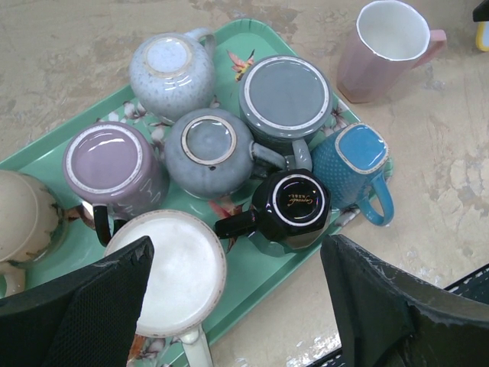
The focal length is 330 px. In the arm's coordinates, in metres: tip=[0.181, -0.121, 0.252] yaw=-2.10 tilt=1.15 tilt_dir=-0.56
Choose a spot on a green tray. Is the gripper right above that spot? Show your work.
Green tray: at (257, 271)
Spot straight below the gripper: (237, 274)
Offset right in the picture ≈ 0.024 m
Offset up in the picture ≈ 0.003 m
Picture right, in the arm's axes = (cos(yaw), sin(yaw)) = (cos(-2.10), sin(-2.10)) = (-0.505, -0.863)
Picture up, in the arm's axes = (-sin(yaw), cos(yaw)) = (0.863, -0.505)
Move = offset right · picture right + offset up · picture up = 0.024 · (-0.505, -0.863) + 0.003 · (0.863, -0.505) = (-0.010, -0.022) m
New position = tip + move = (0.181, -0.121) + (-0.010, -0.022) = (0.171, -0.143) m
Length of the move = √((-0.010)² + (-0.022)²) = 0.024 m
Lined up (within 0.02 m)? 0.024 ≥ 0.02, so no
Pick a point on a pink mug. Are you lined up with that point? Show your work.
Pink mug: at (393, 43)
Spot straight below the gripper: (237, 274)
Offset right in the picture ≈ 0.184 m
Offset up in the picture ≈ 0.273 m
Picture right, in the arm's axes = (cos(yaw), sin(yaw)) = (cos(-2.10), sin(-2.10)) = (-0.505, -0.863)
Picture up, in the arm's axes = (-sin(yaw), cos(yaw)) = (0.863, -0.505)
Move = offset right · picture right + offset up · picture up = 0.184 · (-0.505, -0.863) + 0.273 · (0.863, -0.505) = (0.143, -0.297) m
New position = tip + move = (0.181, -0.121) + (0.143, -0.297) = (0.324, -0.418) m
Length of the move = √(0.143² + (-0.297)²) = 0.330 m
Lined up (within 0.02 m)? 0.330 ≥ 0.02, so no
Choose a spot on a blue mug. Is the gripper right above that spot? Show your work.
Blue mug: at (350, 156)
Spot straight below the gripper: (237, 274)
Offset right in the picture ≈ 0.103 m
Offset up in the picture ≈ 0.103 m
Picture right, in the arm's axes = (cos(yaw), sin(yaw)) = (cos(-2.10), sin(-2.10)) = (-0.505, -0.863)
Picture up, in the arm's axes = (-sin(yaw), cos(yaw)) = (0.863, -0.505)
Move = offset right · picture right + offset up · picture up = 0.103 · (-0.505, -0.863) + 0.103 · (0.863, -0.505) = (0.037, -0.141) m
New position = tip + move = (0.181, -0.121) + (0.037, -0.141) = (0.218, -0.262) m
Length of the move = √(0.037² + (-0.141)²) = 0.146 m
Lined up (within 0.02 m)? 0.146 ≥ 0.02, so no
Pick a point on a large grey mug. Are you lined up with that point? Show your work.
Large grey mug: at (284, 87)
Spot straight below the gripper: (237, 274)
Offset right in the picture ≈ 0.044 m
Offset up in the picture ≈ 0.189 m
Picture right, in the arm's axes = (cos(yaw), sin(yaw)) = (cos(-2.10), sin(-2.10)) = (-0.505, -0.863)
Picture up, in the arm's axes = (-sin(yaw), cos(yaw)) = (0.863, -0.505)
Move = offset right · picture right + offset up · picture up = 0.044 · (-0.505, -0.863) + 0.189 · (0.863, -0.505) = (0.141, -0.133) m
New position = tip + move = (0.181, -0.121) + (0.141, -0.133) = (0.322, -0.254) m
Length of the move = √(0.141² + (-0.133)²) = 0.194 m
Lined up (within 0.02 m)? 0.194 ≥ 0.02, so no
